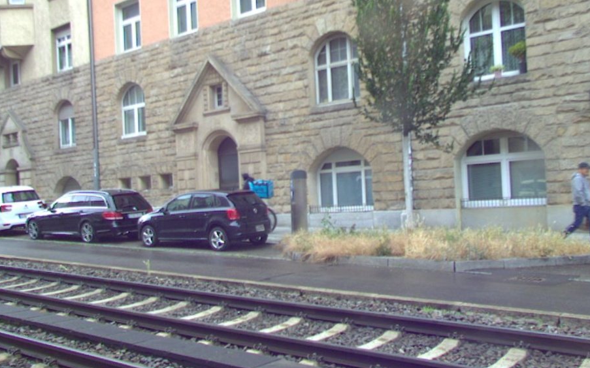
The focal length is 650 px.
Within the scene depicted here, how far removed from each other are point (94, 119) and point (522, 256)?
18822 mm

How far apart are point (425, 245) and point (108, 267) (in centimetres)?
623

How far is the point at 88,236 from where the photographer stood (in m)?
18.3

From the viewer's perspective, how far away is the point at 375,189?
58.8 feet

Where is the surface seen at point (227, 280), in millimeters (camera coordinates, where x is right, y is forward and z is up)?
(-1137, 10769, -1554)

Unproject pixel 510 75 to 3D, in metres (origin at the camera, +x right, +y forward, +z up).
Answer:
(5.15, 16.02, 2.54)

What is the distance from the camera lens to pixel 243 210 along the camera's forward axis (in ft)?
50.8

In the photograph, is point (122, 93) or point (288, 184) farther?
point (122, 93)

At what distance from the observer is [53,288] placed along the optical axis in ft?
35.1

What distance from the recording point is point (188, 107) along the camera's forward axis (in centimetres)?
2222

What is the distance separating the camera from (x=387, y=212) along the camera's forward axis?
17816 millimetres

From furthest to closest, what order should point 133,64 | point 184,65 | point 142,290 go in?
point 133,64
point 184,65
point 142,290

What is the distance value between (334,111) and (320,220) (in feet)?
10.2

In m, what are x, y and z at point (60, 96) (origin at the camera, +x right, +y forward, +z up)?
(-10.00, 27.29, 3.64)

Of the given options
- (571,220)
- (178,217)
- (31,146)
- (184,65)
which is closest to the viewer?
(571,220)

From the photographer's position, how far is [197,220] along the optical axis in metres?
15.8

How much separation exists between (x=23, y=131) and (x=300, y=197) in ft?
58.5

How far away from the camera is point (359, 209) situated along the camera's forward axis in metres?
18.9

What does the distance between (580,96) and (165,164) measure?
45.7ft

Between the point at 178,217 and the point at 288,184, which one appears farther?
the point at 288,184

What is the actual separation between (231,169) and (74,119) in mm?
8905

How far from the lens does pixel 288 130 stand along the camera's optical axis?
19808mm

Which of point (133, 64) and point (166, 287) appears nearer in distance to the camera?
point (166, 287)
